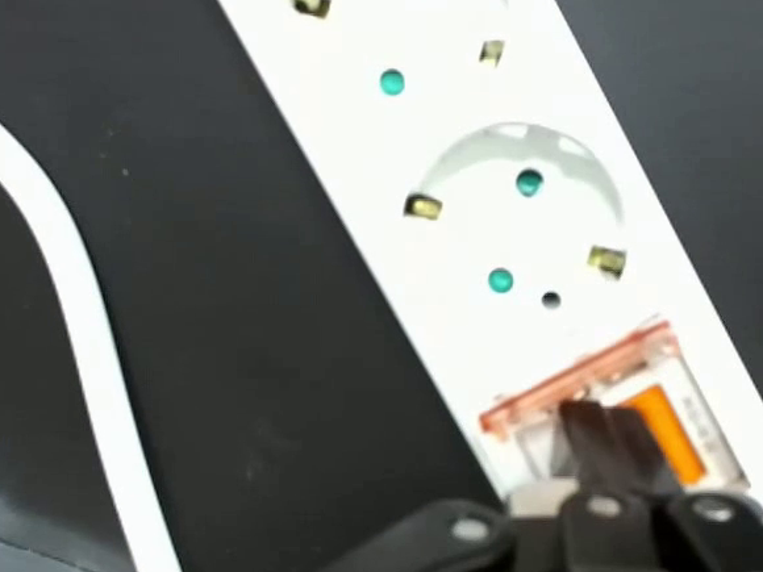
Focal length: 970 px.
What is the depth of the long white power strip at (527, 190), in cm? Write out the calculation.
Actual span ~ 5.8 cm
Opposite edges: (374, 275), (623, 137)
Span in the image = sqrt((623 - 374)**2 + (275 - 137)**2) = 285 px
Distance from the camera = focal length * actual span / span in the image = 970 * 5.8 / 285 = 19.7 cm
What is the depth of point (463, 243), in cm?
20.0
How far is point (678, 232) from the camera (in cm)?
20.0
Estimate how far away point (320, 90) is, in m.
0.198
